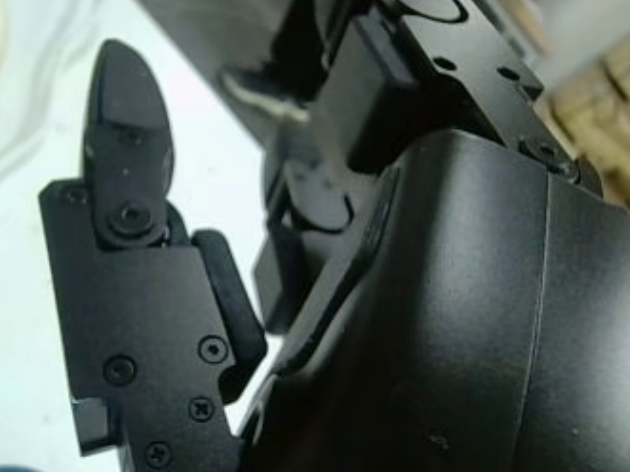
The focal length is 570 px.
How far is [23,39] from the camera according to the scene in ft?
1.30

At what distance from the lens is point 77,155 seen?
378 millimetres

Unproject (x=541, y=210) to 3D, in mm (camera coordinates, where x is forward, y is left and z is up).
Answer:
(75, -28, 3)

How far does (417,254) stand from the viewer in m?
0.07

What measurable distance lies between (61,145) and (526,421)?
1.226 feet

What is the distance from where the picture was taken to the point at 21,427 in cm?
26.3

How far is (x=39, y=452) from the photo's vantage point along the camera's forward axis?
0.866 feet

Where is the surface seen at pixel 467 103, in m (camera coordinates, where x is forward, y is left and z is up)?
(0.094, -0.024, 0.021)

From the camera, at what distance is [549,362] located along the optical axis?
0.207 ft

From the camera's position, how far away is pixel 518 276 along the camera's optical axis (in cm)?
6.8

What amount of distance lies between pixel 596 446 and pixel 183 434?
4.6cm

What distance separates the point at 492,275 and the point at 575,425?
0.057ft

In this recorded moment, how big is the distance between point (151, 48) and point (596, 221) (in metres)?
0.49

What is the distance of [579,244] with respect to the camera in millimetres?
74

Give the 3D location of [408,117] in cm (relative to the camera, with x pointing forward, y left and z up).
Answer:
(9.8, -1.5, 1.9)

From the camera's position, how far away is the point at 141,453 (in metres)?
0.07
